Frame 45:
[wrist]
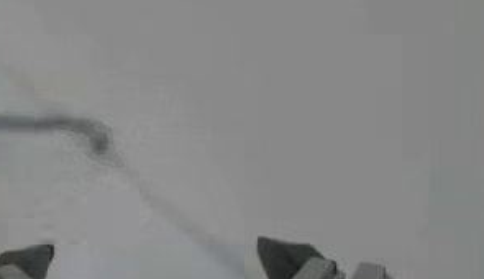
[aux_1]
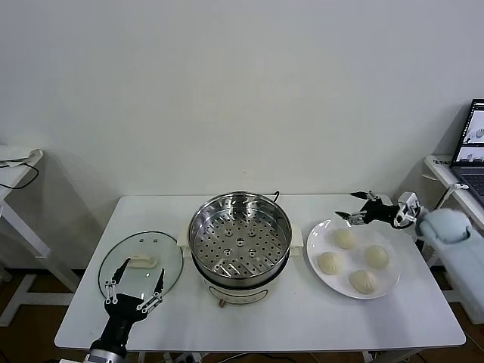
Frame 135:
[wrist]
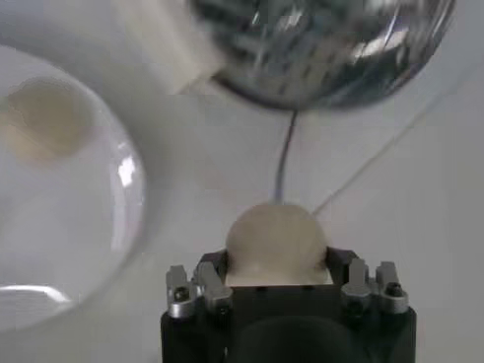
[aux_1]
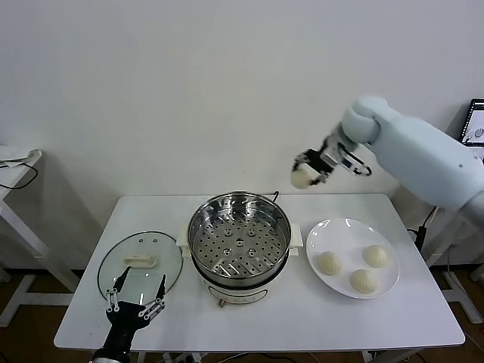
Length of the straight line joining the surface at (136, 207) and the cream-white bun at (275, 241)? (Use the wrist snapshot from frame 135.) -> 25.9 centimetres
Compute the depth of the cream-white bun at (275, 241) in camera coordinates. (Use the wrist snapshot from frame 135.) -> 23.0 centimetres
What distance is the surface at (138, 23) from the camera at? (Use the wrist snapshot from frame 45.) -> 50.0 centimetres
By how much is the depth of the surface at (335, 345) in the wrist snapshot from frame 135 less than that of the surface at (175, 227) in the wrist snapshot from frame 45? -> 38.2 centimetres
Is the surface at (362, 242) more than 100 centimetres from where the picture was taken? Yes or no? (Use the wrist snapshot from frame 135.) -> no
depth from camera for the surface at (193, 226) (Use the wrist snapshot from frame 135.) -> 49.0 centimetres
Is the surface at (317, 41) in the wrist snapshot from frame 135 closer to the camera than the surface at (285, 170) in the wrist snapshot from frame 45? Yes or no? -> yes
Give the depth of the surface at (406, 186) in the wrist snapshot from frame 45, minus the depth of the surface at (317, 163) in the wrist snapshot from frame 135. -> -11.3 centimetres
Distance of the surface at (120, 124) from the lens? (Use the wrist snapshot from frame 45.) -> 55.0 centimetres
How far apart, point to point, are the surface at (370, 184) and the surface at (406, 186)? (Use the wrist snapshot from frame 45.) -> 2.6 centimetres
